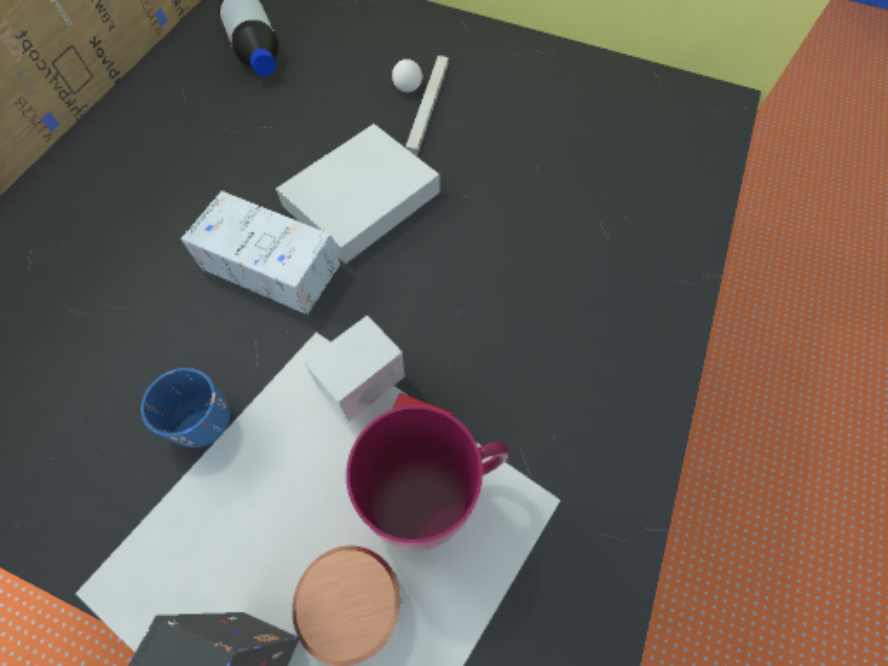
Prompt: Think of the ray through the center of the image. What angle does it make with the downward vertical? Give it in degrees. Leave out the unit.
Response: 27

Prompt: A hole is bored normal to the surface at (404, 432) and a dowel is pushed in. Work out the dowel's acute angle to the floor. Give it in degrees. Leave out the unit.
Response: 2

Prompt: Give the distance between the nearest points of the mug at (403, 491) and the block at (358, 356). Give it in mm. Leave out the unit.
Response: 51

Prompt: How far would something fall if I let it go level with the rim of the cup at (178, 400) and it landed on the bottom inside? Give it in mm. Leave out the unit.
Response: 47

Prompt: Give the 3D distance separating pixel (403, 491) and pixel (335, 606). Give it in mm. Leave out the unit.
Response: 107

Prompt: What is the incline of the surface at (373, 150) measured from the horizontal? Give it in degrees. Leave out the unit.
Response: 0

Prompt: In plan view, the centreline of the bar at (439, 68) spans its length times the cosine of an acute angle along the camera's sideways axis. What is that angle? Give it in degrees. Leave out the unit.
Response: 77

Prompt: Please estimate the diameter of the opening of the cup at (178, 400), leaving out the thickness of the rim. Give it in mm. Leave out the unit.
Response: 59

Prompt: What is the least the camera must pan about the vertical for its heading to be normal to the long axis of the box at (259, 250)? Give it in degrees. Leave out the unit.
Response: 25

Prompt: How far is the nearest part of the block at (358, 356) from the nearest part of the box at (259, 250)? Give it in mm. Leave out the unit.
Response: 73

